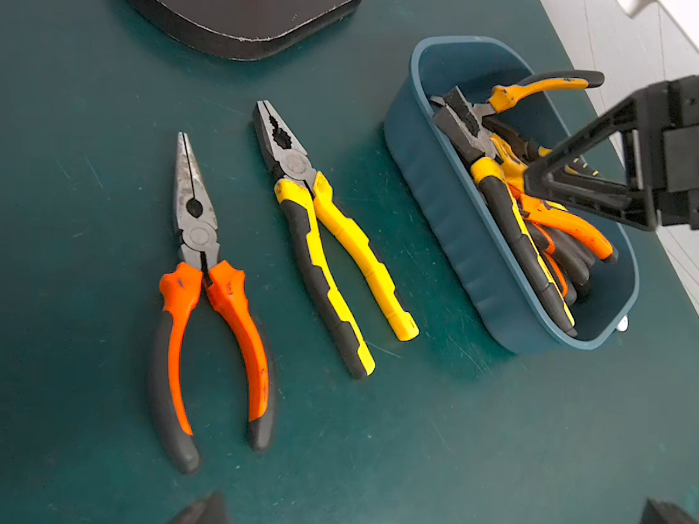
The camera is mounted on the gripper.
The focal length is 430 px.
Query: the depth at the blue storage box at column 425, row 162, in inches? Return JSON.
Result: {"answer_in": 12}
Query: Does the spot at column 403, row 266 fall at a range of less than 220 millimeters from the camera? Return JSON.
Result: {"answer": false}
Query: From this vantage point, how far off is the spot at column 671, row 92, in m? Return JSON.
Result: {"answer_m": 0.19}
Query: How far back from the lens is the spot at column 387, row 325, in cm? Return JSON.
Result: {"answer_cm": 29}
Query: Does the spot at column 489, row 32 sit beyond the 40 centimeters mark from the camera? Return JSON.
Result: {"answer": true}
